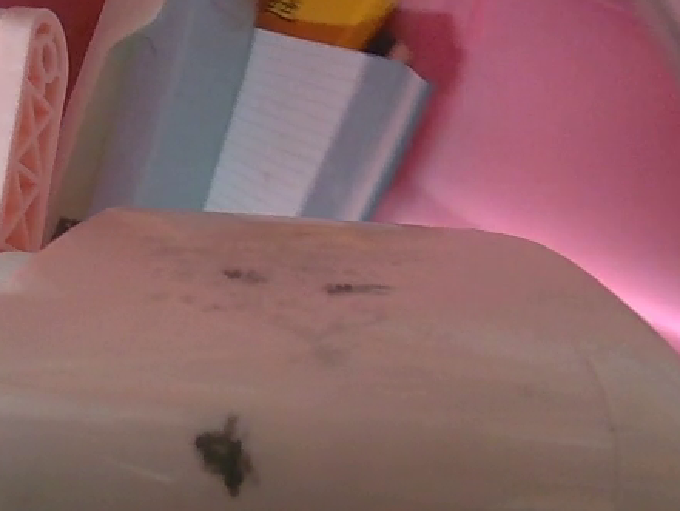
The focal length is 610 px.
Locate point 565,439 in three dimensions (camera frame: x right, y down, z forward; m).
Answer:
(0.020, 0.016, 0.055)

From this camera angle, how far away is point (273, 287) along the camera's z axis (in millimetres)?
64

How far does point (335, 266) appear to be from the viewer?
0.070 meters

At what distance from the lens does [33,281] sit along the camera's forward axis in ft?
0.202

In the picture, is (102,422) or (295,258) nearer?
(102,422)

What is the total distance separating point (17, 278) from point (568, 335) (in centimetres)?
5.8

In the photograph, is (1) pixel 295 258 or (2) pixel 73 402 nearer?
(2) pixel 73 402

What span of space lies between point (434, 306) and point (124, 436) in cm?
3.3

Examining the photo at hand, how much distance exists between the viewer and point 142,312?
5.9 centimetres

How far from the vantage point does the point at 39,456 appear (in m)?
0.049

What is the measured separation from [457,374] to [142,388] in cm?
2.8

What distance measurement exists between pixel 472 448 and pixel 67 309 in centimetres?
4.1

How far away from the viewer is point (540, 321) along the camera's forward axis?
0.065 m

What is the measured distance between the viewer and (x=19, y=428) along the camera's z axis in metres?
0.049

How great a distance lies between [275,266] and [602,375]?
0.035m

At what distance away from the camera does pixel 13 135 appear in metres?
0.104

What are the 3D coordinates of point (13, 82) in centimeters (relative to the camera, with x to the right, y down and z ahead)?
(-5.7, -3.0, 10.3)

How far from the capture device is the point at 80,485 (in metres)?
0.050

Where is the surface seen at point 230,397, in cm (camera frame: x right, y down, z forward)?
(-1.0, 1.2, 5.2)

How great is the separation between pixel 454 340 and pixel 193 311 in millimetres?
26
